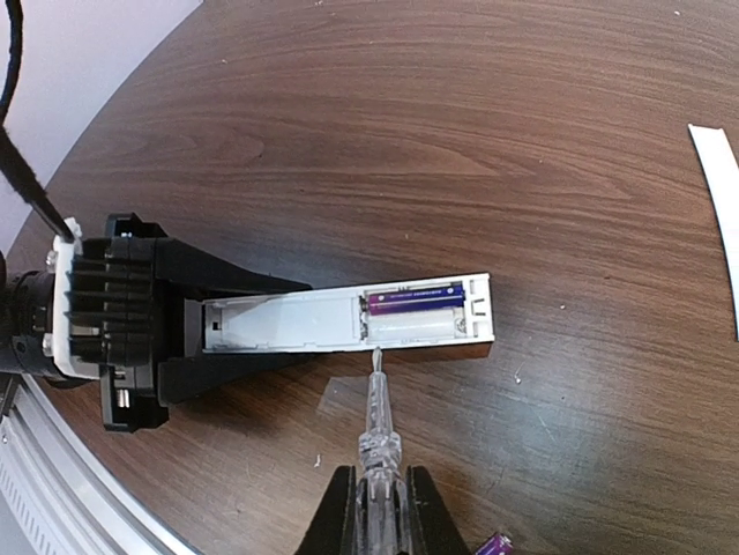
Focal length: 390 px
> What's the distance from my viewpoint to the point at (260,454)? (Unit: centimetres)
18.6cm
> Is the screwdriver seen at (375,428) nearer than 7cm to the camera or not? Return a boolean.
false
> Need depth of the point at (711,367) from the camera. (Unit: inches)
5.5in
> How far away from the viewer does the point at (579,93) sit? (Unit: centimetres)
23.3cm
